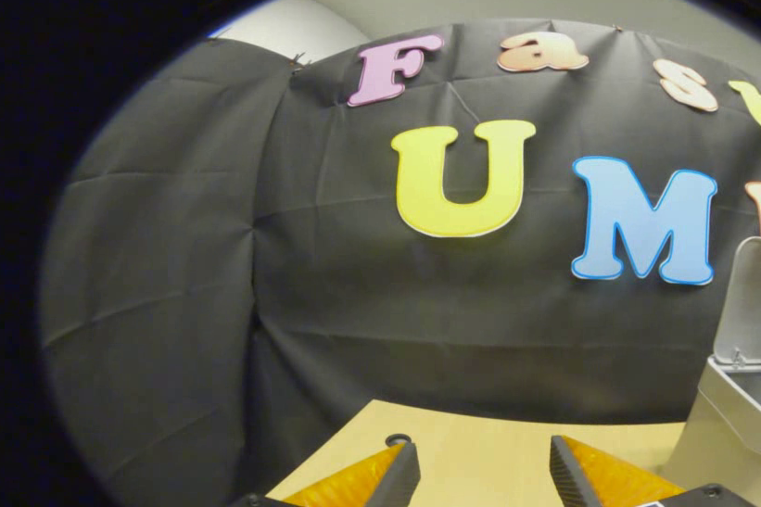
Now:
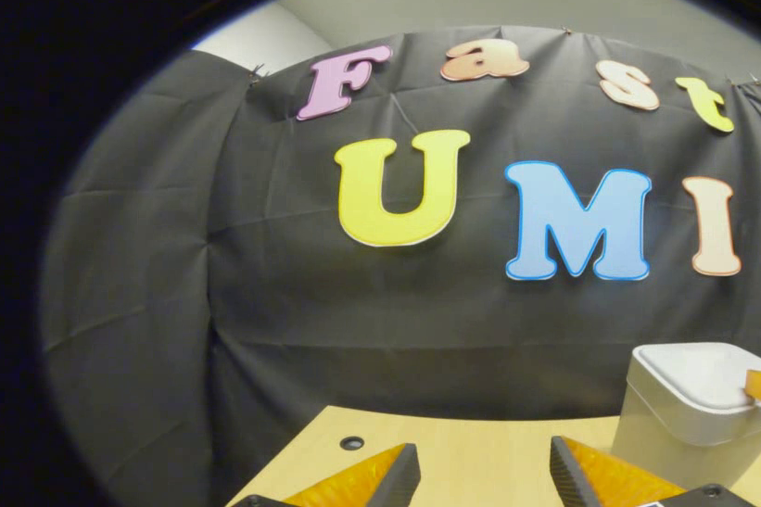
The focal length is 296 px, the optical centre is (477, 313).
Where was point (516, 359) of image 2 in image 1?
[576, 361]
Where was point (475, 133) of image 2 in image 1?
[540, 125]
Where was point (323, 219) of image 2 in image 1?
[379, 207]
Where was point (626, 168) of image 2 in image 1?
[692, 169]
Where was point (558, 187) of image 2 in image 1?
[627, 184]
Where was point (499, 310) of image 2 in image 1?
[561, 308]
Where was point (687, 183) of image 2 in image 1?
[749, 187]
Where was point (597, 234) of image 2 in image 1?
[664, 234]
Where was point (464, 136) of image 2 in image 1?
[530, 127]
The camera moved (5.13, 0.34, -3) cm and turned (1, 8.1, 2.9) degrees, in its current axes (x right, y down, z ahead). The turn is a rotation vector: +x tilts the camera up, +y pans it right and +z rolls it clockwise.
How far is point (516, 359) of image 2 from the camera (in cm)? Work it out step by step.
Same point in image 1: (576, 361)
Lens distortion: too large to triangulate
Estimated depth ≈ 76.9 cm
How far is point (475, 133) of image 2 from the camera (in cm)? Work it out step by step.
Same point in image 1: (540, 125)
Lens distortion: too large to triangulate
Estimated depth ≈ 65.8 cm
